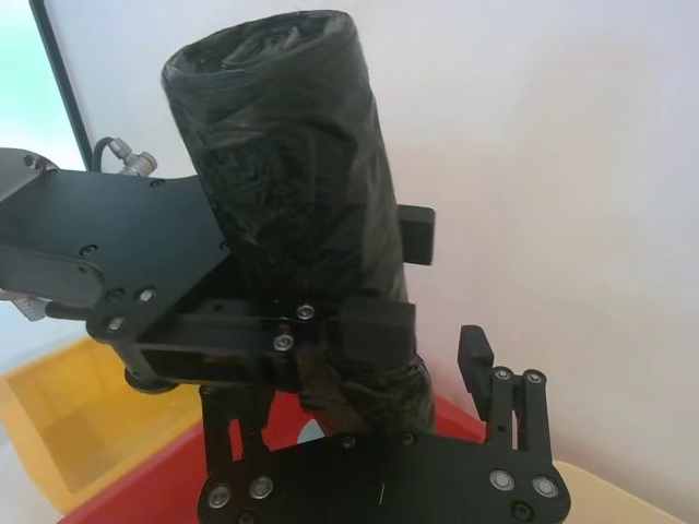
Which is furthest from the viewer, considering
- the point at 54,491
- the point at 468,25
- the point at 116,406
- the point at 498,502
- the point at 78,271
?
the point at 116,406

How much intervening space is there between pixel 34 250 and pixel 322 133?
10.1cm

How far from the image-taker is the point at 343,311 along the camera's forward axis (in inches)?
4.38

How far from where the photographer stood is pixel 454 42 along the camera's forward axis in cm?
25.1

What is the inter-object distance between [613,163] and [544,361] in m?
0.141

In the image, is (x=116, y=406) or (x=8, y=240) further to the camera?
(x=116, y=406)

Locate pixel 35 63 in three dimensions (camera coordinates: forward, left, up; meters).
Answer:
(0.676, 0.502, 0.316)

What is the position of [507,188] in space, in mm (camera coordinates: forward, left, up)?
(260, -95, 45)

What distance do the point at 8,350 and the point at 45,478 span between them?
0.316 meters

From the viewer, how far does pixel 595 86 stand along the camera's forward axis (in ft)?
0.688

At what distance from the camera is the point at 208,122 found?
0.083 meters

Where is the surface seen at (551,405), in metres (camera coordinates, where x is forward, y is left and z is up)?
(0.304, -0.142, -0.102)

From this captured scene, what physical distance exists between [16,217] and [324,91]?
0.118 meters

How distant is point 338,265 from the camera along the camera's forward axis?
10.8 cm

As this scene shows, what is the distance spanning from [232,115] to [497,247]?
23.4 cm

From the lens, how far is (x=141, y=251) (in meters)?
0.124

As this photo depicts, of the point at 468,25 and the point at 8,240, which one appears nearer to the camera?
the point at 8,240

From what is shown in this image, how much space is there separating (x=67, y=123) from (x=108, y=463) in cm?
62.2

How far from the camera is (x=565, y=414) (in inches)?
11.71

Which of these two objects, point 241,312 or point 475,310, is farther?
point 475,310

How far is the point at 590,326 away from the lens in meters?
0.259

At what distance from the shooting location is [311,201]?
9.5 centimetres

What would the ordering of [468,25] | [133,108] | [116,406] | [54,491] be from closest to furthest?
[468,25], [54,491], [116,406], [133,108]
